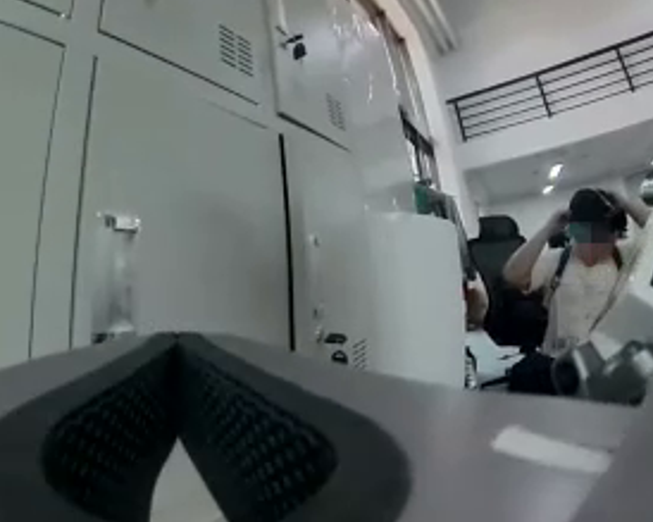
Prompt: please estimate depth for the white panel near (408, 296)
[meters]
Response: 0.8 meters

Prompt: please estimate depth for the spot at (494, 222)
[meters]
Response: 2.7 meters

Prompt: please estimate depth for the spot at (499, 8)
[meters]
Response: 5.3 meters

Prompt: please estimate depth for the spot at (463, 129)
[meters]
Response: 6.1 meters

